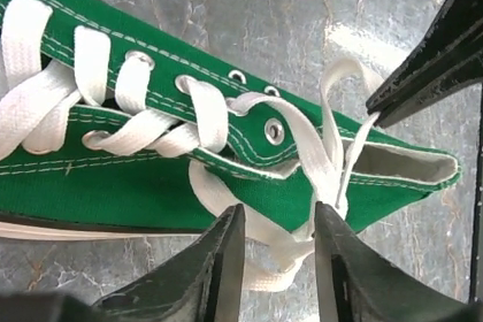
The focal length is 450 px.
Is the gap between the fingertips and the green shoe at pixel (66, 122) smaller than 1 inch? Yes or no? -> No.
